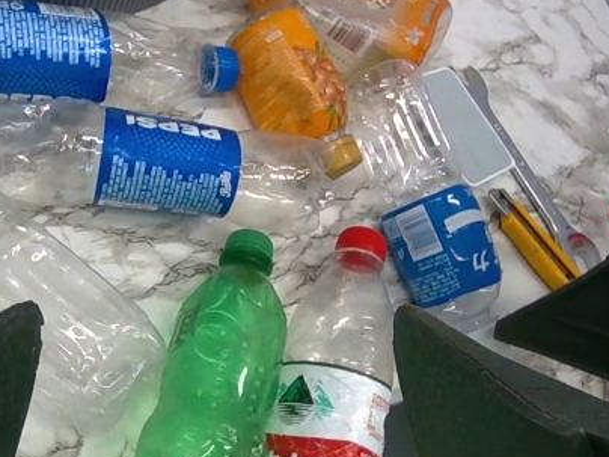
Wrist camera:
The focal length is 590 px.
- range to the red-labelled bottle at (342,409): 292 mm
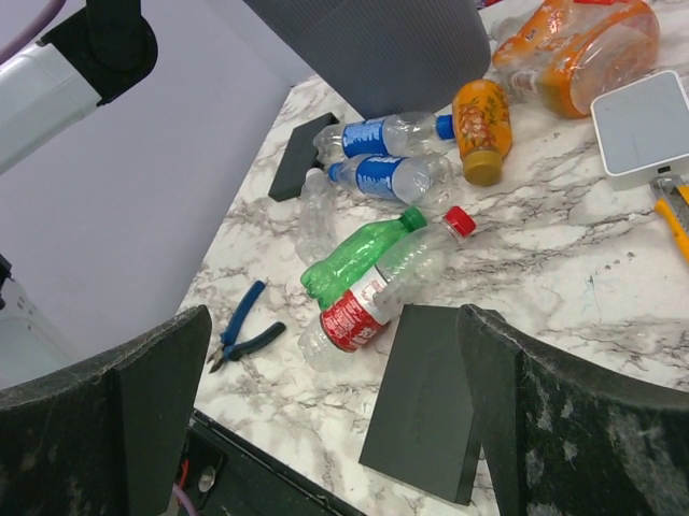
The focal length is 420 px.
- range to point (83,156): 737 mm
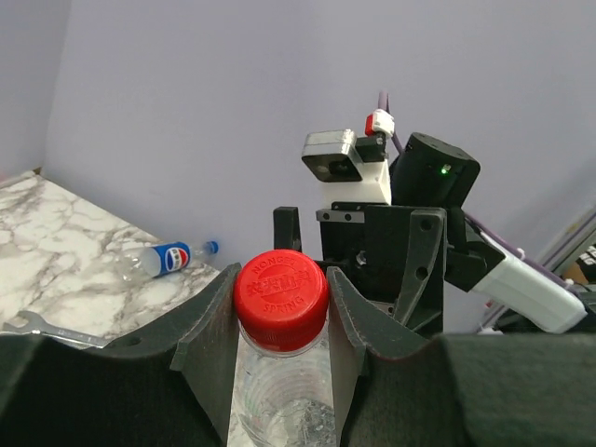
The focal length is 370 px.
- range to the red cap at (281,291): 118 mm
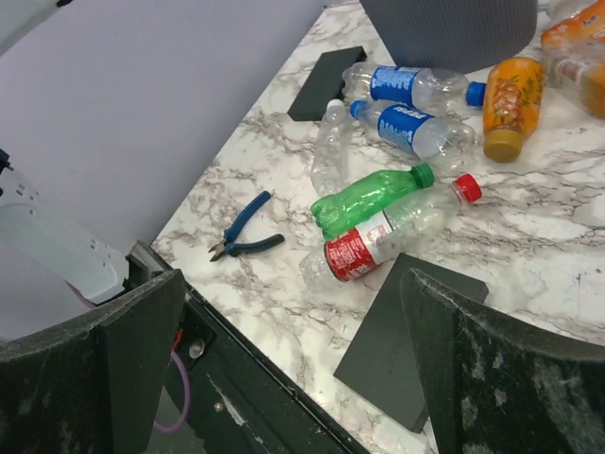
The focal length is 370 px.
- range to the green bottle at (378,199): 459 mm
